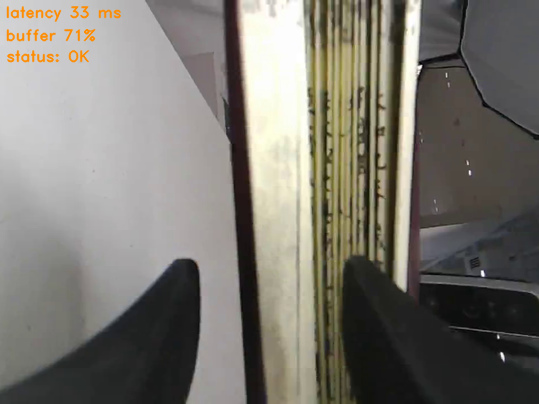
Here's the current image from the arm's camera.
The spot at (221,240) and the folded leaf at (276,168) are 21.8 in apart.
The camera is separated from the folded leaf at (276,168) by 4.3 in.
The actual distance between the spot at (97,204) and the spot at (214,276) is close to 11.8 in.
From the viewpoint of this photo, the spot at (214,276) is 23.1 in away.
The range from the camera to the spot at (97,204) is 11.8 in.
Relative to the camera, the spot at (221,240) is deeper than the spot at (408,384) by 22.9 in.
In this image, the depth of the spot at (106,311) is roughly 11.7 in.
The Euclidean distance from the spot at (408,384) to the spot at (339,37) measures 3.4 in.
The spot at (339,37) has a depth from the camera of 5.0 in.
